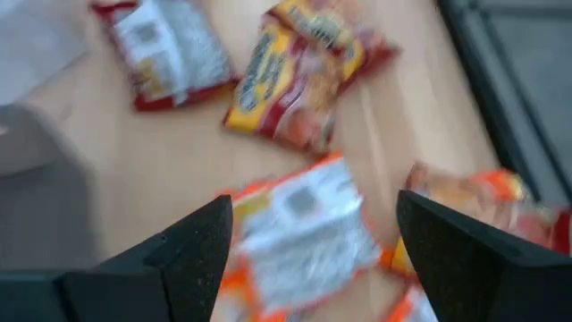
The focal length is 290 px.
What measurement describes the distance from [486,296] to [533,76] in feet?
7.151

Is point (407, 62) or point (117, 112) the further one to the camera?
point (407, 62)

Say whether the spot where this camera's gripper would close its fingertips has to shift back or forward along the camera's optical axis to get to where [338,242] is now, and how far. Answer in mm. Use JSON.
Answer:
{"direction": "forward", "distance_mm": 123}

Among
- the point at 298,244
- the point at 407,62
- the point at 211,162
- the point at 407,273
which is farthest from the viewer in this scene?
the point at 407,62

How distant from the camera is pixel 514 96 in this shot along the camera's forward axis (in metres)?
1.583

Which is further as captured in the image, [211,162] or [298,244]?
[211,162]

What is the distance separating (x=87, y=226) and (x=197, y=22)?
0.766 ft

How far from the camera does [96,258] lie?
0.804ft

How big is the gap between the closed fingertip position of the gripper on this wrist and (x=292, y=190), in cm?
13.6

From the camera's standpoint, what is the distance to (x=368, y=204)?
0.300 metres

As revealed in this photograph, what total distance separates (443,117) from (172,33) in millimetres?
326

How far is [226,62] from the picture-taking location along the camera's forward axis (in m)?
0.320

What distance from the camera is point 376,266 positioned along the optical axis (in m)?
0.275

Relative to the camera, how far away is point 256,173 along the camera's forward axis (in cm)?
29.7

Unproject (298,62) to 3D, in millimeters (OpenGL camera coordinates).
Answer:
(16, 107, -312)

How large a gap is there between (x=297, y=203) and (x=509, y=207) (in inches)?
7.28

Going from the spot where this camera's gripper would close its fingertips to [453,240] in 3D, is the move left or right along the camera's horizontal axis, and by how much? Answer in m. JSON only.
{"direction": "right", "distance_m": 0.034}

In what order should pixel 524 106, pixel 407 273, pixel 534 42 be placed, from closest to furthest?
pixel 407 273 → pixel 524 106 → pixel 534 42

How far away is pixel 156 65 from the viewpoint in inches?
11.06

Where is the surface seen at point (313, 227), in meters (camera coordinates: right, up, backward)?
(0.024, -0.053, -0.235)

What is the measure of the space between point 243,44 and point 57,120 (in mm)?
217

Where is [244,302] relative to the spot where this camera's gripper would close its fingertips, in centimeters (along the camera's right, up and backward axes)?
(-4.2, -9.4, -12.4)

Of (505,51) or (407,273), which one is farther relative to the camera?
(505,51)

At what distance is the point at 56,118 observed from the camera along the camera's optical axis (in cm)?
28.8

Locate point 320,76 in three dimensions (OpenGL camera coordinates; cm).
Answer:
(3.9, 9.0, -30.8)

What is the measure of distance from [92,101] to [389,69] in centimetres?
35.0

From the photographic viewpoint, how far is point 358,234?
239 mm
